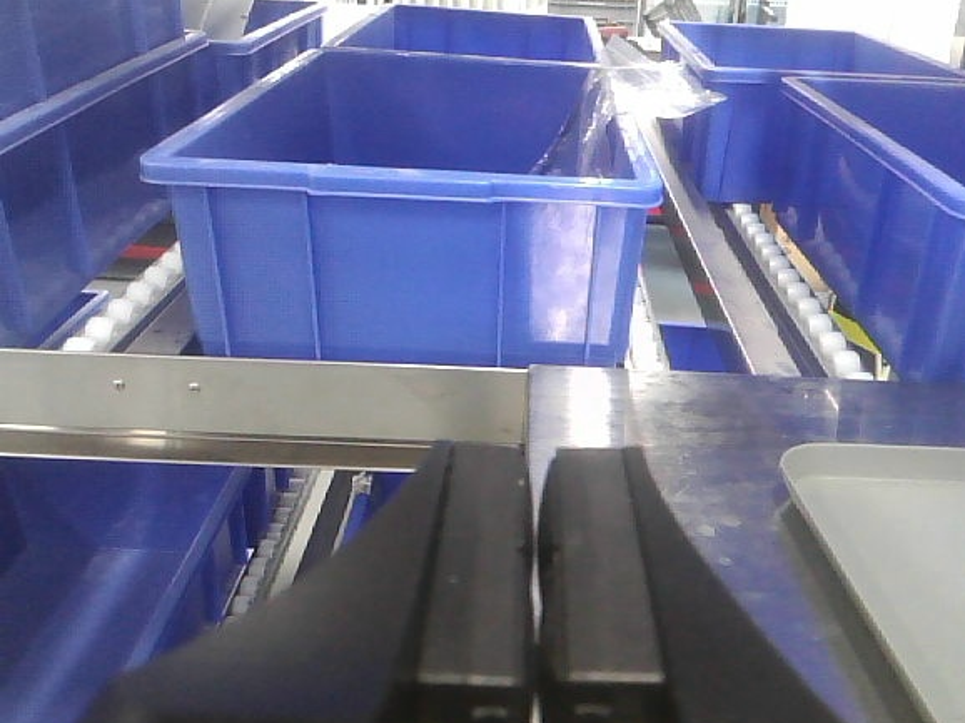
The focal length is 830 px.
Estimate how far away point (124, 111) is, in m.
0.791
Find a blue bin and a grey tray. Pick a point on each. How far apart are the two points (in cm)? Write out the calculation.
Blue bin: pixel (364, 211), depth ≈ 56.0 cm
Grey tray: pixel (904, 518), depth ≈ 41.0 cm
Gap in the image plane ≈ 33.7 cm
Depth gap = 56.0 - 41.0 = 15.0 cm
Total distance = sqrt(gap in the image plane^2 + depth gap^2) = sqrt(33.7^2 + 15.0^2) = 36.9 cm
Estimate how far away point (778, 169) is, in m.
1.024
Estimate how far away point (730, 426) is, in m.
0.506
